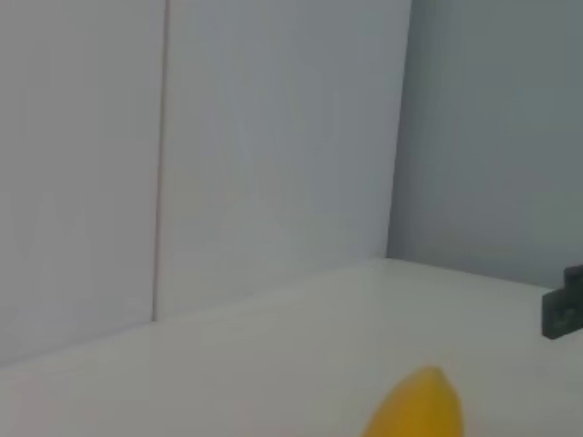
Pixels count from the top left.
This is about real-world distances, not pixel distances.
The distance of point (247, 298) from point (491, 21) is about 34.5 cm.
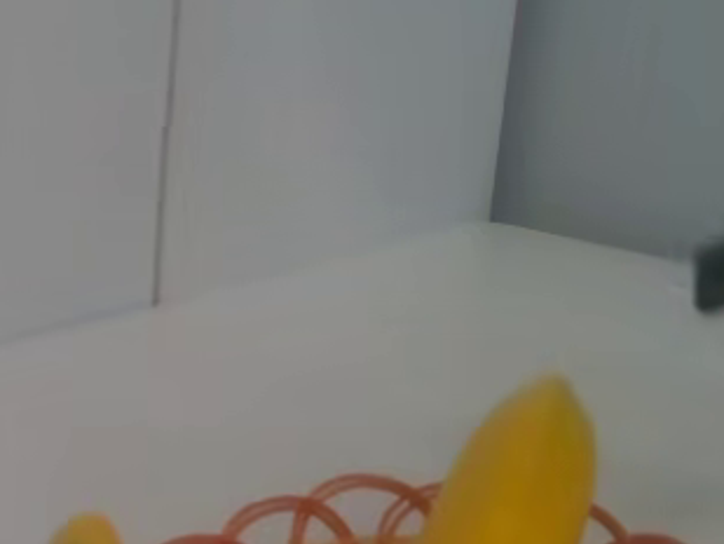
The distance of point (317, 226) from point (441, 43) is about 15.2 cm.
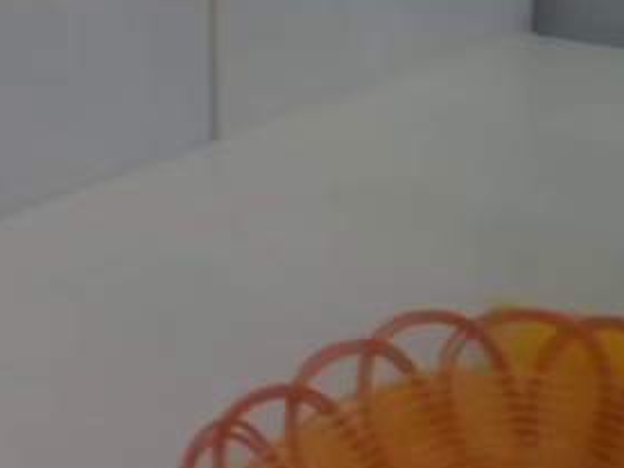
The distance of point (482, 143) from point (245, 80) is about 13.2 cm.
